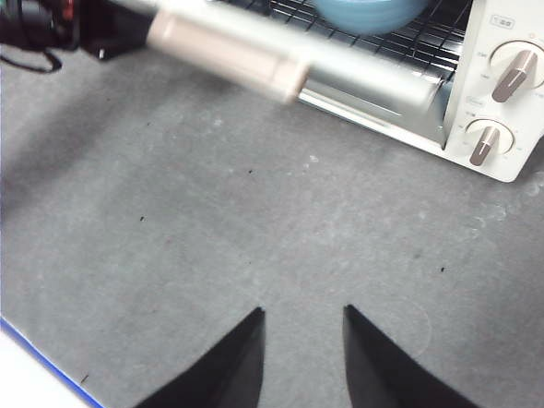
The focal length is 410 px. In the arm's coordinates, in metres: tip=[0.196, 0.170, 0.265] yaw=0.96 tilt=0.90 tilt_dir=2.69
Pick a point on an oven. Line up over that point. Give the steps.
Oven: pixel (516, 121)
Going straight down, the gripper lands at: (359, 406)
Error right in the image ≈ 0.130 m
Error up in the image ≈ 0.177 m
Image right, in the arm's axes = (cos(yaw), sin(yaw)) = (cos(0.96), sin(0.96)) = (0.574, 0.819)
Image up, in the arm's axes = (-sin(yaw), cos(yaw)) = (-0.819, 0.574)
Move = error right × image right + error up × image up = 0.130 × (0.574, 0.819) + 0.177 × (-0.819, 0.574) = (-0.070, 0.208) m
Goal = tip + move = (0.196, 0.170) + (-0.070, 0.208) = (0.126, 0.378) m
Distance to move = √((-0.070)² + 0.208²) = 0.219 m
Already lined up (within 0.02 m)? 0.219 ≥ 0.02, so no
